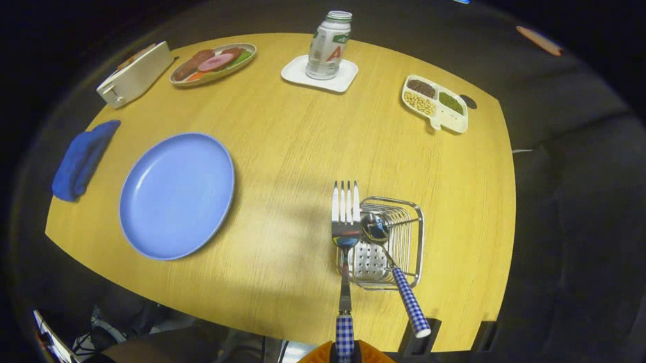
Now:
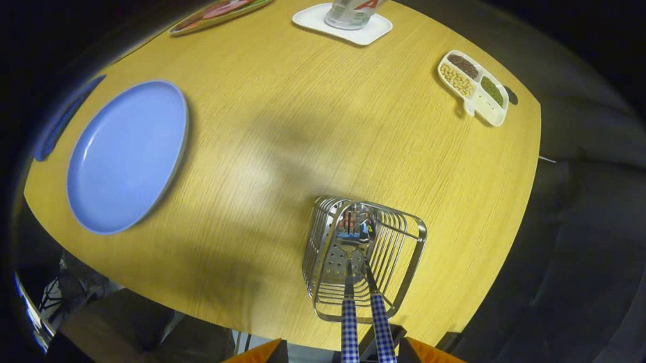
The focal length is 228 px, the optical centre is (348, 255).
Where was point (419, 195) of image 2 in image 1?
[418, 203]
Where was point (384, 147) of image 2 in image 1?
[381, 171]
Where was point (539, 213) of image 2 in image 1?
[530, 198]
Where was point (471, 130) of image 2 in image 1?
[443, 142]
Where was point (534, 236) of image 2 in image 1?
[533, 220]
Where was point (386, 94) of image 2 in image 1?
[371, 131]
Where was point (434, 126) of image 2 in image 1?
[414, 148]
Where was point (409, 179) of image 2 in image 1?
[407, 192]
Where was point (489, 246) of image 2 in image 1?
[492, 235]
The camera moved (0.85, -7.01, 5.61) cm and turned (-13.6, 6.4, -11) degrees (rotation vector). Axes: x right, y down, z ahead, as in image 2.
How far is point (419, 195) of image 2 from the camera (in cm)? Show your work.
In image 1: (418, 203)
Lens distortion: too large to triangulate
Estimated depth ~ 27.7 cm
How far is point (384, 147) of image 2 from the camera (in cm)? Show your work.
In image 1: (381, 171)
Lens distortion: too large to triangulate
Estimated depth ~ 24.2 cm
